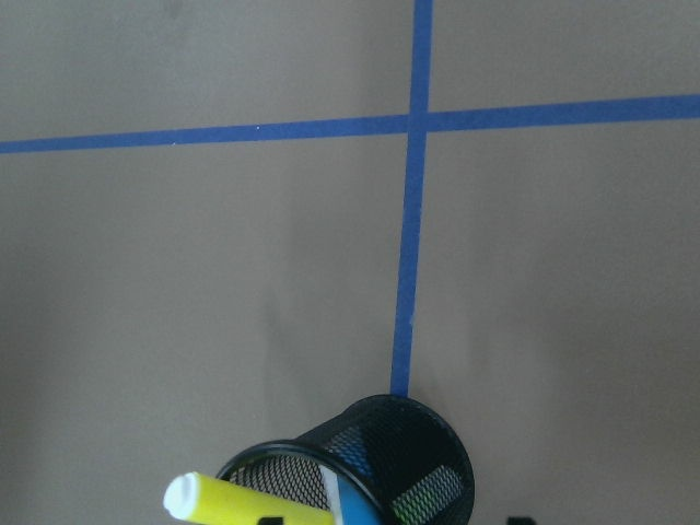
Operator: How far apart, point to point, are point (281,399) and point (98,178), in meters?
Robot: approximately 0.22 meters
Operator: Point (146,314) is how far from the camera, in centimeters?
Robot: approximately 35 centimeters
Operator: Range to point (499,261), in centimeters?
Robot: approximately 24 centimeters
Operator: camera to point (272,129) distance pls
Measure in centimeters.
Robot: approximately 30 centimeters
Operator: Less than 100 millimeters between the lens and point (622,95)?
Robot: no
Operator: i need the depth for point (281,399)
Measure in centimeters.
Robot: approximately 30 centimeters
